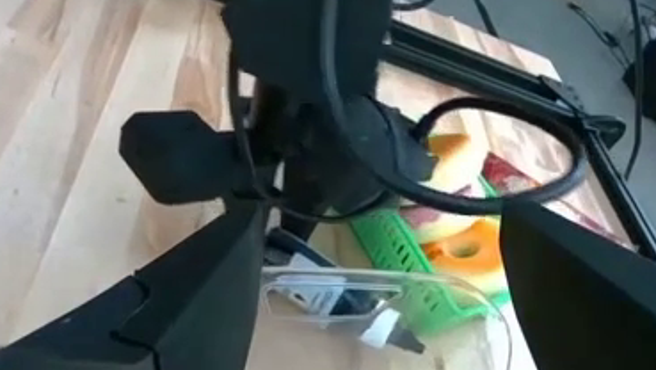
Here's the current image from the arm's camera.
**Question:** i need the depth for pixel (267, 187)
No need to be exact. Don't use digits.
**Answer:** Thirty-one centimetres.

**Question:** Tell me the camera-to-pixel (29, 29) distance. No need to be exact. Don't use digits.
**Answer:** Forty-five centimetres.

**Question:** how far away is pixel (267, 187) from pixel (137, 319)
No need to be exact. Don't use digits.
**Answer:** Twenty-four centimetres.

